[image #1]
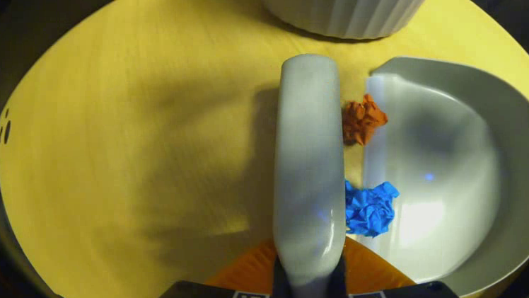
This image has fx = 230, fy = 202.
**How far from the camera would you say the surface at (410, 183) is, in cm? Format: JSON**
{"estimate_cm": 14.7}

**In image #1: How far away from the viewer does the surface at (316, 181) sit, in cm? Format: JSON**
{"estimate_cm": 10.4}

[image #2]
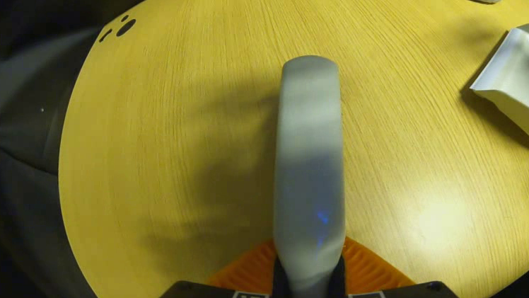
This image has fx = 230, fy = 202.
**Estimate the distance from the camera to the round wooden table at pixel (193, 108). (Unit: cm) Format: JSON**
{"estimate_cm": 21.6}

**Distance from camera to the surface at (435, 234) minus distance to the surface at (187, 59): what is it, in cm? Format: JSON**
{"estimate_cm": -11.4}

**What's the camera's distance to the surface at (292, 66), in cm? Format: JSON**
{"estimate_cm": 12.7}

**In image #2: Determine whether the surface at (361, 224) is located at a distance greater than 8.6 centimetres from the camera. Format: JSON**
{"estimate": true}

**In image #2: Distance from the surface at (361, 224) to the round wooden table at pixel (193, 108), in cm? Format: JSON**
{"estimate_cm": 19.1}

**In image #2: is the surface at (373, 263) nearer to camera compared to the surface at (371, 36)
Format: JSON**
{"estimate": true}

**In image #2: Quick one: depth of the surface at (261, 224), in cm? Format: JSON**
{"estimate_cm": 17.0}

